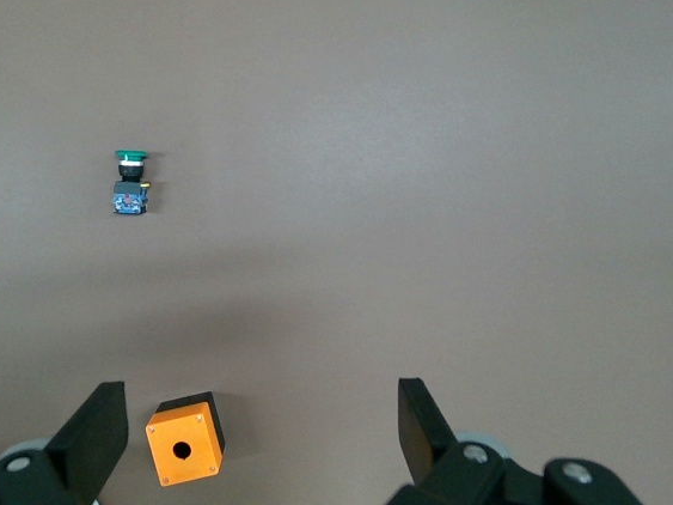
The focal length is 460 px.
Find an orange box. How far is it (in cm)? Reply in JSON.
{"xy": [185, 438], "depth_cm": 55.2}
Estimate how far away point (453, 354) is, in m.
0.609
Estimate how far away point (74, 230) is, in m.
0.596
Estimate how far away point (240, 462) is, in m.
0.619
